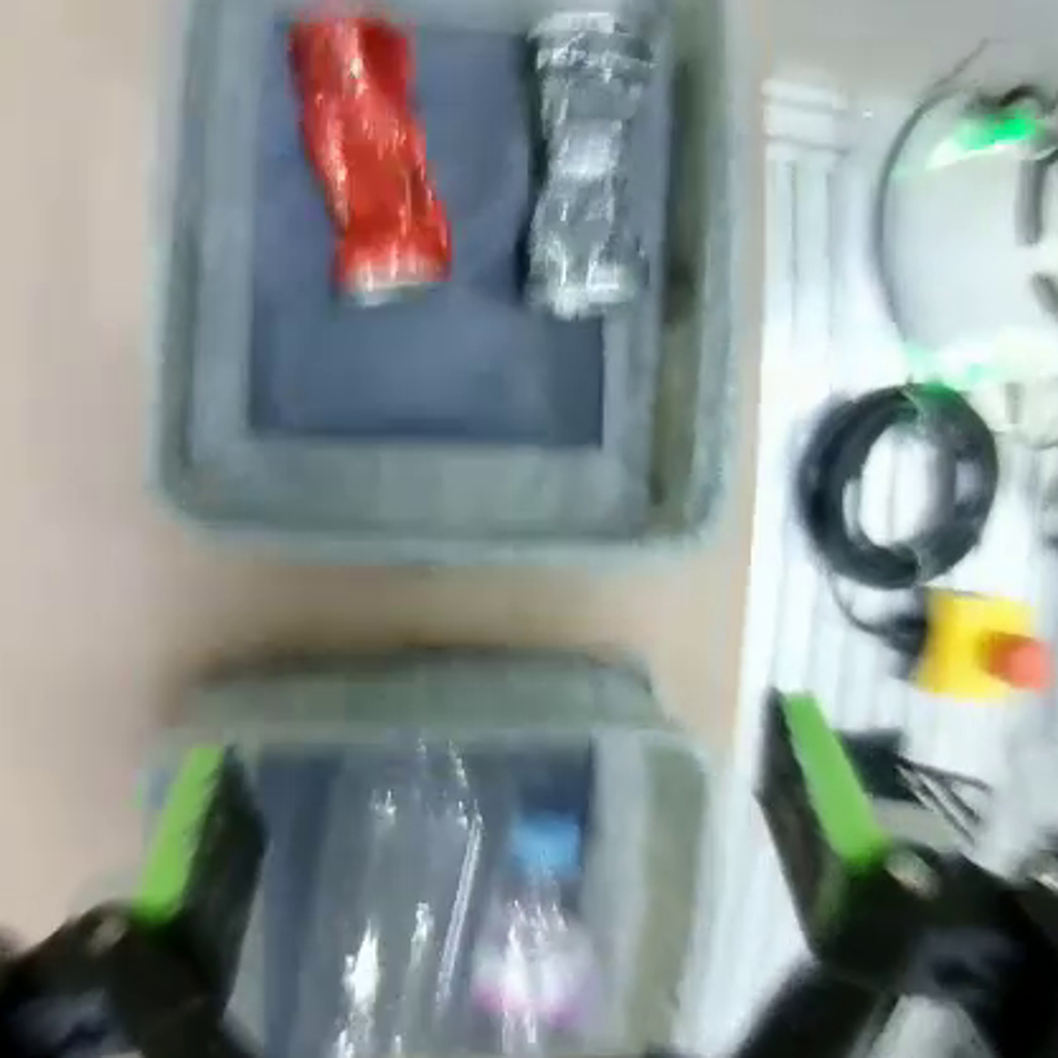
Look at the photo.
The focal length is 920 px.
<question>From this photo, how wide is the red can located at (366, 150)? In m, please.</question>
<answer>0.048 meters</answer>
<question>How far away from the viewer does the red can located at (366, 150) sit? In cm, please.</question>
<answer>34.9 centimeters</answer>
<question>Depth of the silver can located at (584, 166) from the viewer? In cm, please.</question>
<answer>36.5 centimeters</answer>
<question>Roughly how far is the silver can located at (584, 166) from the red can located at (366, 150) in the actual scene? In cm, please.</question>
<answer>9.0 centimeters</answer>
